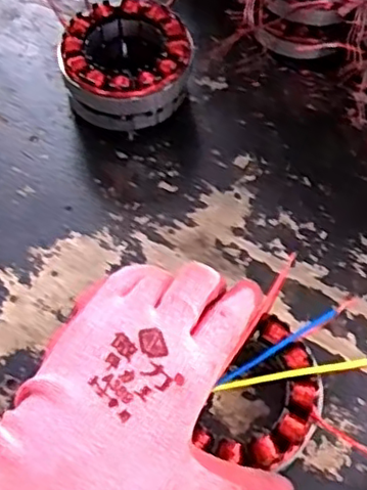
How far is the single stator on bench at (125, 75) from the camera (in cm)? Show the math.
Opposite edges: (130, 0), (130, 136)
Real span ≈ 9.8 cm
Span in the image = 136 - 0 = 136 px
Focal length ≈ 650 px
Distance from the camera = focal length × real span / span in the image = 650 × 9.8 / 136 = 46.8 cm
